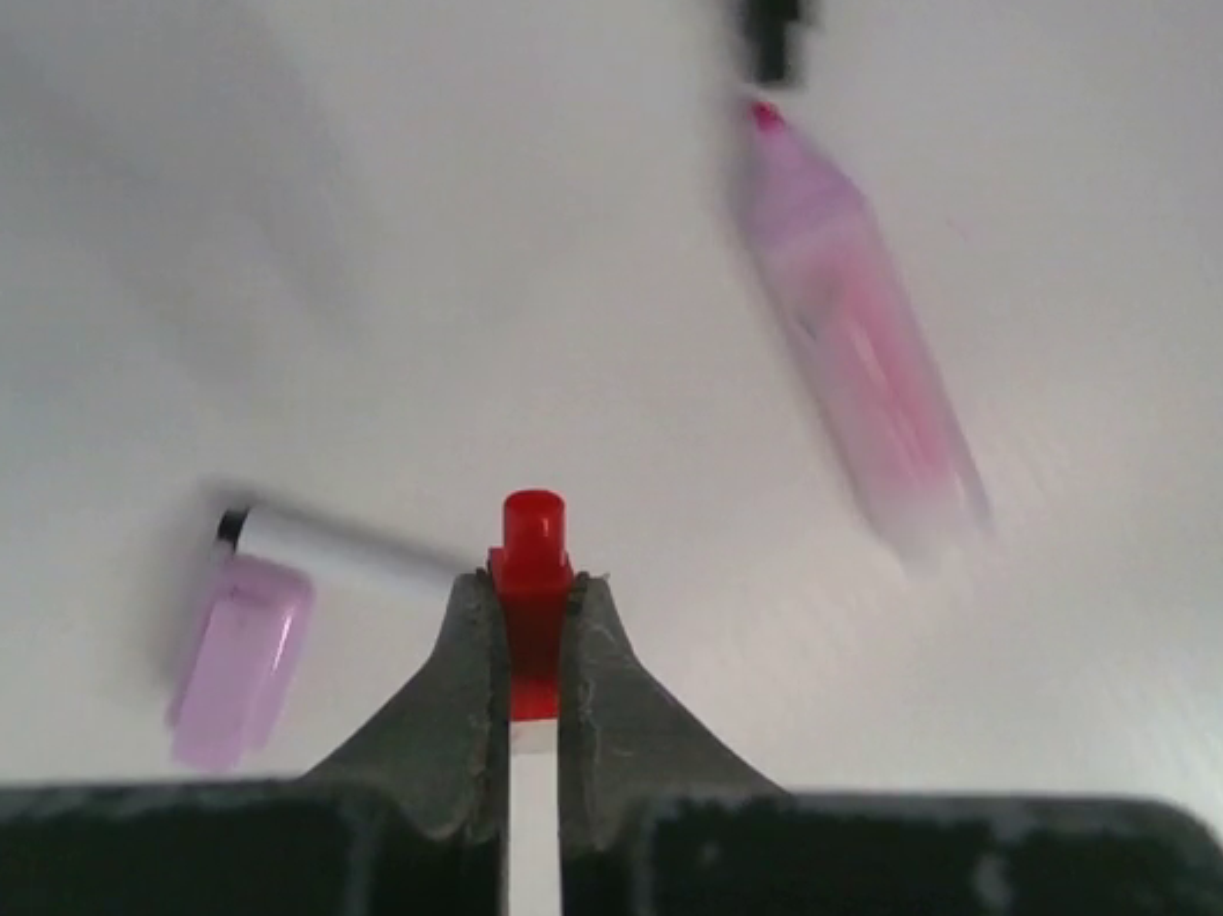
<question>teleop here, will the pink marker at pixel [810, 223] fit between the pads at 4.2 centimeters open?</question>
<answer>Yep</answer>
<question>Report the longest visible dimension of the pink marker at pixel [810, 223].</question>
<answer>Tip to tip, the pink marker at pixel [810, 223] measures about 10.2 centimeters.</answer>
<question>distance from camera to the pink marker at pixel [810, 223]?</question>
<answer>The pink marker at pixel [810, 223] is at a depth of 19.4 centimeters.</answer>
